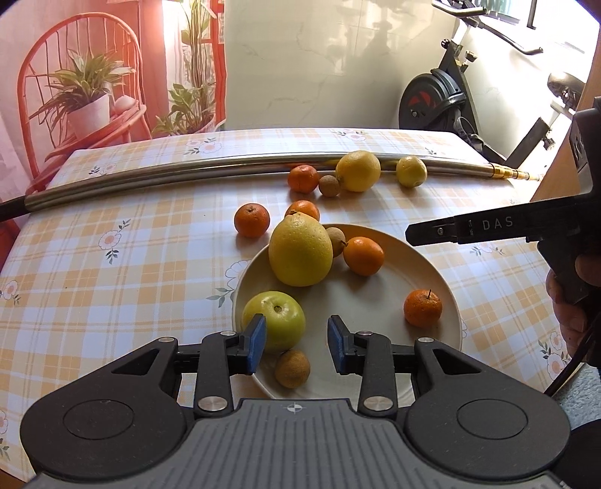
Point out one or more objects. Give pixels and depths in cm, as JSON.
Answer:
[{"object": "long steel tube", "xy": [150, 175], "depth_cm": 33.9}, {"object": "checked tablecloth", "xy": [113, 282], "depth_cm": 24.8}, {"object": "cream plate", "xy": [379, 301], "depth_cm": 25.5}, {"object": "exercise bike", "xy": [451, 98], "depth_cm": 94.4}, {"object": "big yellow citrus", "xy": [301, 252], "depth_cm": 22.6}, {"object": "green apple", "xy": [276, 320], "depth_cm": 19.0}]

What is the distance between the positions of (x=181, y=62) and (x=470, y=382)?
1.09 meters

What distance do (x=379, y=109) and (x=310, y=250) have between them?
1.58m

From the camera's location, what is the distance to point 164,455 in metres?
0.04

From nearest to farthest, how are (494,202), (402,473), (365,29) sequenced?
(402,473) < (494,202) < (365,29)

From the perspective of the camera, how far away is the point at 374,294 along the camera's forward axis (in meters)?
0.26

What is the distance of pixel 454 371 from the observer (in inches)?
2.95

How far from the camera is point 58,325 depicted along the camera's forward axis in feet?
0.67

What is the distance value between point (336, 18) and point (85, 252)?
4.837 ft

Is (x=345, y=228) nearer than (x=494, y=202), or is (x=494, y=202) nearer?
(x=345, y=228)

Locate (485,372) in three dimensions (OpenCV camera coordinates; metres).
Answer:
(0.056, 0.035, 0.064)

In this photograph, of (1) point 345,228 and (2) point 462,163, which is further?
(2) point 462,163

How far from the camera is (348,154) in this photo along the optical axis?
0.35 m

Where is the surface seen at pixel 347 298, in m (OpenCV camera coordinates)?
(0.049, 0.041, 0.255)

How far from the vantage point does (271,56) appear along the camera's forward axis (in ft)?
3.70

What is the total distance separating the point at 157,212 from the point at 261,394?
0.823 ft

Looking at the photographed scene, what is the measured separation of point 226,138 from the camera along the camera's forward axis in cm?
46.0

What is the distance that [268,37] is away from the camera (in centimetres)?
104.6
